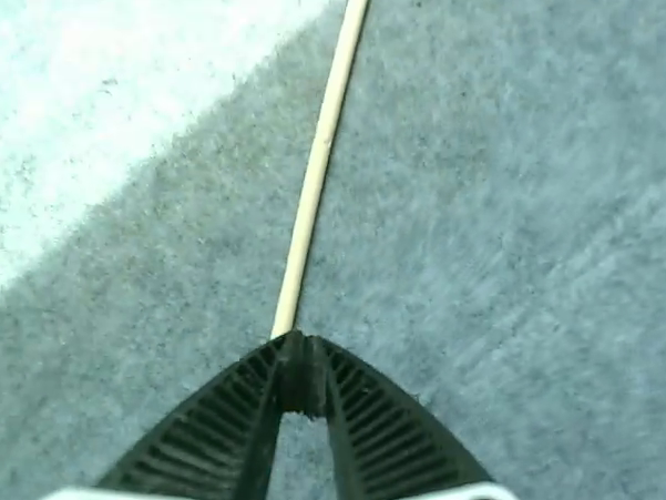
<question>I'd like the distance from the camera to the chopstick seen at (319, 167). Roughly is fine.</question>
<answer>Roughly 16 cm from the viewpoint.</answer>
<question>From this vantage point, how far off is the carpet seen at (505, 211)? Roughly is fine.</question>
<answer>Depth: 15 cm.</answer>
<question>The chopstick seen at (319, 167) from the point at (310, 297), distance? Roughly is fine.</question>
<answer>I get 4 cm.</answer>
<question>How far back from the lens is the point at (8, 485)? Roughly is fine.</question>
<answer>It's roughly 16 cm from the lens.</answer>
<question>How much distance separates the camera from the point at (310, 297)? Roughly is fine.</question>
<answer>15 cm from the camera.</answer>
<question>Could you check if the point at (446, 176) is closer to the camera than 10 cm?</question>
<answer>No.</answer>
